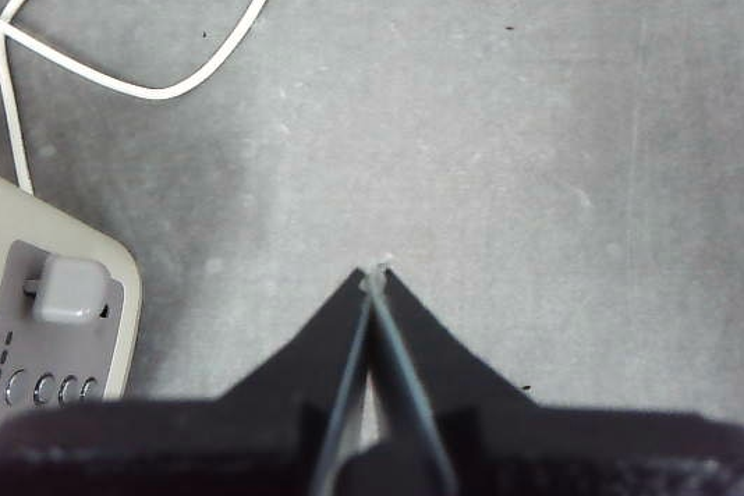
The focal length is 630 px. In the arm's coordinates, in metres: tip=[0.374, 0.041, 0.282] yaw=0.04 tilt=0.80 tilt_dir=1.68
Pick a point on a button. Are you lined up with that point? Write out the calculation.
Button: at (17, 385)
Where the gripper would land if lowered vertically: (405, 389)
Offset right in the image ≈ -0.163 m
Offset up in the image ≈ -0.010 m
Image right, in the arm's axes = (cos(yaw), sin(yaw)) = (cos(0.04), sin(0.04)) = (0.999, 0.040)
Image up, in the arm's axes = (-sin(yaw), cos(yaw)) = (-0.040, 0.999)
Move = offset right × image right + offset up × image up = -0.163 × (0.999, 0.040) + (-0.010) × (-0.040, 0.999) = (-0.162, -0.017) m
New position = tip + move = (0.374, 0.041) + (-0.162, -0.017) = (0.212, 0.024) m
Distance to move = √((-0.162)² + (-0.017)²) = 0.163 m
Lined up (within 0.02 m)? 0.163 ≥ 0.02, so no
